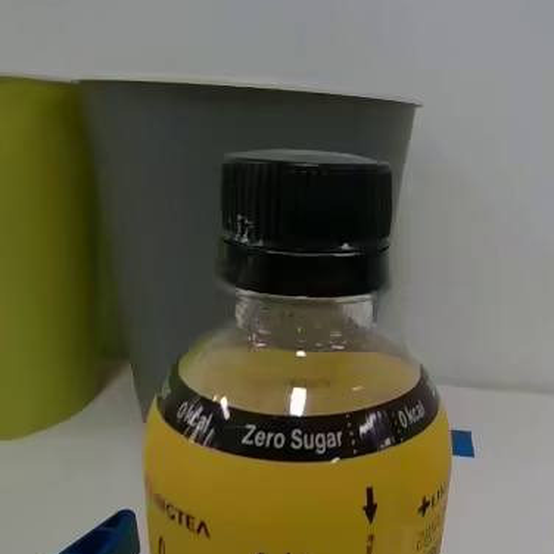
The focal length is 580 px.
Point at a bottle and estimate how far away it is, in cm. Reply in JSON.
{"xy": [298, 491], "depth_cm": 9.0}
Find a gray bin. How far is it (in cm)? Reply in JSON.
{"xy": [158, 164], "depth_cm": 28.5}
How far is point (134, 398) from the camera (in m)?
0.460
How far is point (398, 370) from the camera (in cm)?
10.4
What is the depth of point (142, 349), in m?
0.354
